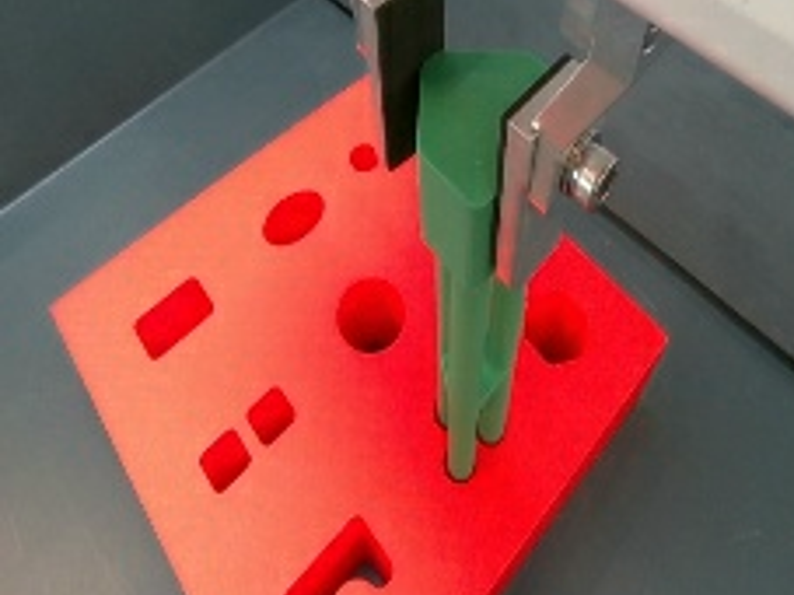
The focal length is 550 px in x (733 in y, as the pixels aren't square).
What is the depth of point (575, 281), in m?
0.296
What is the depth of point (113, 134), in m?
0.407
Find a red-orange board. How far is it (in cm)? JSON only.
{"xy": [260, 369], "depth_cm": 26.6}
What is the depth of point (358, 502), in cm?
23.9
